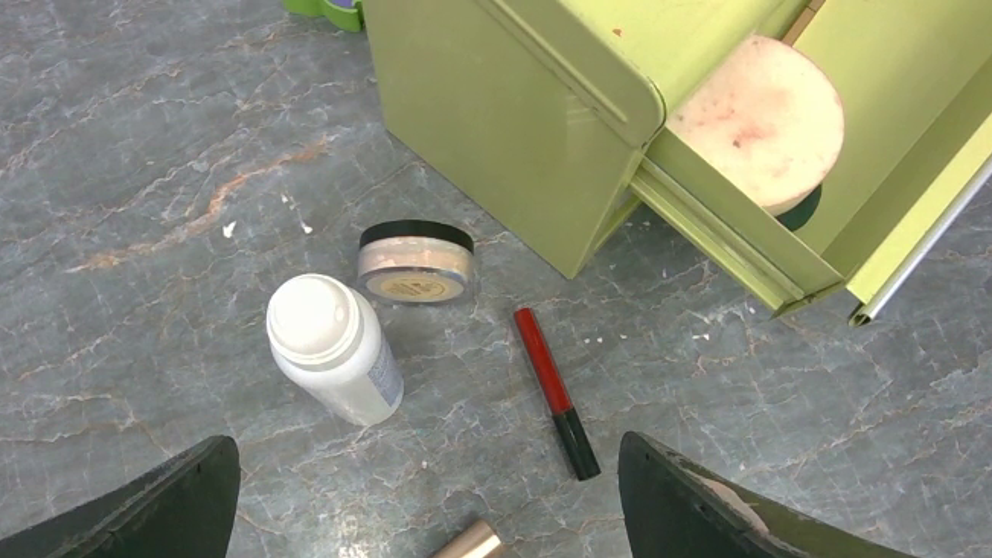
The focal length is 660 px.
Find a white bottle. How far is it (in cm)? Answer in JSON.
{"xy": [336, 348], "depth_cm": 23.5}
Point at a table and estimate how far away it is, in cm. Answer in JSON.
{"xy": [83, 305], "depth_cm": 39.2}
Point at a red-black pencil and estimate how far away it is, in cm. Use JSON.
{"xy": [556, 392], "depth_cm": 36.0}
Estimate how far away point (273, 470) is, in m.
0.368
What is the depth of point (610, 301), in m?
0.381
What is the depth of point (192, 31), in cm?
42.7
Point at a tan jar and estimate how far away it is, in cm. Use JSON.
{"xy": [418, 262], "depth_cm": 32.7}
